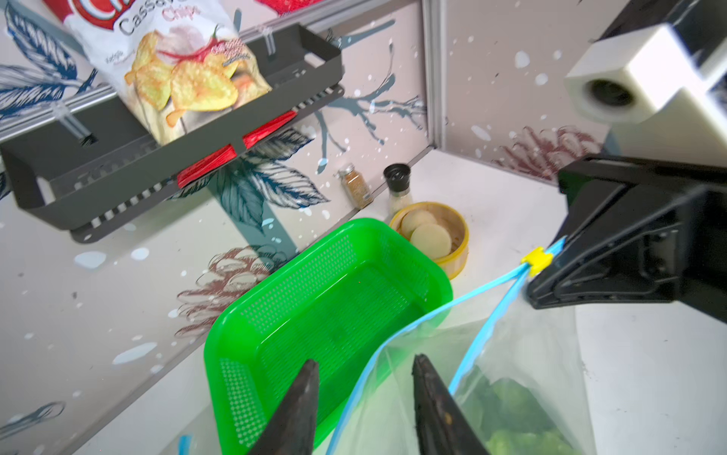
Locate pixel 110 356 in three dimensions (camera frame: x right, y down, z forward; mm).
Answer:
(-470, 235, 476)

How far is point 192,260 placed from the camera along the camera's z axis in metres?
0.522

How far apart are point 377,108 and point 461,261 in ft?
1.490

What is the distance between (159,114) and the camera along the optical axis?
0.969ft

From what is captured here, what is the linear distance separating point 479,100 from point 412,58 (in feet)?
0.715

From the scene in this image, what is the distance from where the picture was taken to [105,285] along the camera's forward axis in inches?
17.25

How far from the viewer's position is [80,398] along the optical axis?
1.530 feet

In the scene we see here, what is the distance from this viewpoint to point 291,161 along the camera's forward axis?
0.596 m

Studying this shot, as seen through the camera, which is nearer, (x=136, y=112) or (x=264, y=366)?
(x=136, y=112)

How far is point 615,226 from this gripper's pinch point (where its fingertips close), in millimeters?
147

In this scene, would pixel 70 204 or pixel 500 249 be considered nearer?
pixel 70 204

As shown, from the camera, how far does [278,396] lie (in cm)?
43.0

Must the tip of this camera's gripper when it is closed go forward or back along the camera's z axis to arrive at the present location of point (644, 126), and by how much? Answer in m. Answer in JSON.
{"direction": "forward", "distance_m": 0.041}

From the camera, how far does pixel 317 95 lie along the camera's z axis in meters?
0.421

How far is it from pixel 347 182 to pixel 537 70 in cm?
50.2

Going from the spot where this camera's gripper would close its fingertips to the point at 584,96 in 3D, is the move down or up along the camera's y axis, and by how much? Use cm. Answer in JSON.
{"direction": "up", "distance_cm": 10.9}

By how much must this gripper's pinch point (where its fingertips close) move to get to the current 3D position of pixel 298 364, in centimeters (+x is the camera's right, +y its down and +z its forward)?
(-11.5, 18.9, 36.3)

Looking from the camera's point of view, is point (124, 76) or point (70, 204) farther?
point (124, 76)

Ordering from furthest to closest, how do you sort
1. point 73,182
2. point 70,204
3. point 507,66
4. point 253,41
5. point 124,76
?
point 507,66 → point 253,41 → point 73,182 → point 124,76 → point 70,204

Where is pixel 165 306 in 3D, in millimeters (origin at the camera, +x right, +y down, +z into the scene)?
(-395, 159, 513)

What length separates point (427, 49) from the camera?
0.709 m

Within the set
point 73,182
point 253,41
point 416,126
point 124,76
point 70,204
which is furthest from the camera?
point 416,126

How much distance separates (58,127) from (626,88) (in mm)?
505

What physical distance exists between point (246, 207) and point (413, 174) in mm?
469

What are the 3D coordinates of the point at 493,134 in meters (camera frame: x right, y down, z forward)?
(0.381, -0.239, 0.741)

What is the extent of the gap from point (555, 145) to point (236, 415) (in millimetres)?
836

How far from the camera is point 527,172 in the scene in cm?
72.9
